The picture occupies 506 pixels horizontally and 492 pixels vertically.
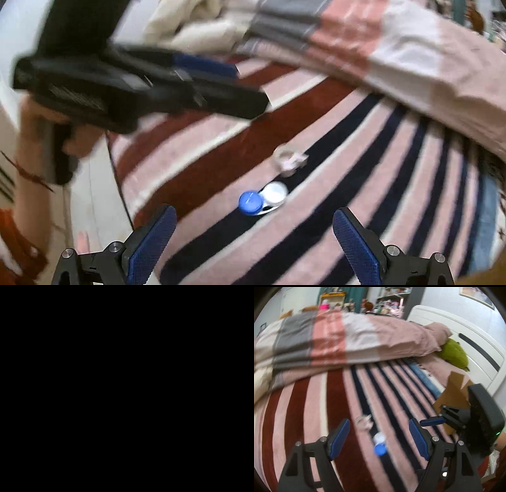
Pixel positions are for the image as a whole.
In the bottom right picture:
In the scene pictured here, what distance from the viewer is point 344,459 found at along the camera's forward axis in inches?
6.84

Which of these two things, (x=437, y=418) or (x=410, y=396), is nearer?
(x=437, y=418)

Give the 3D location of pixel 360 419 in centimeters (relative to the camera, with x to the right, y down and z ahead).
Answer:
(-5.1, 7.1, 25.1)

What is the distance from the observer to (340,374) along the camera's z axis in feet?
1.245

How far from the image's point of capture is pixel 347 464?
0.167 m

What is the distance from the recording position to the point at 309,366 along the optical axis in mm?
301

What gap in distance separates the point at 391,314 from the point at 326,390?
1533 mm

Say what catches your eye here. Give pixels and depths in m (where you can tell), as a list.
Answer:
- white headboard (459, 339)
- green plush toy (454, 353): 0.541 m
- folded duvet (333, 339): 0.328 m
- striped blanket (342, 397): 0.299 m

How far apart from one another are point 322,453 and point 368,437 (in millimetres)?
190

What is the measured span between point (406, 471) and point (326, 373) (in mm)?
447

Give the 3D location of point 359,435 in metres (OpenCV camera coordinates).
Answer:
(-0.050, 0.107, 0.228)

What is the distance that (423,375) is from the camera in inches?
20.83

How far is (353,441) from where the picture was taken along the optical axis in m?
0.211

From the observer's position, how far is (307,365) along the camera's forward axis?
0.292 metres

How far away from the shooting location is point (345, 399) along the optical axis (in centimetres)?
29.7

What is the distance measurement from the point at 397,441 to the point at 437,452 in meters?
0.202

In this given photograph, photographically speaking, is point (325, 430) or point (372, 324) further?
point (372, 324)

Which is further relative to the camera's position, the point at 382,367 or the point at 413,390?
the point at 382,367
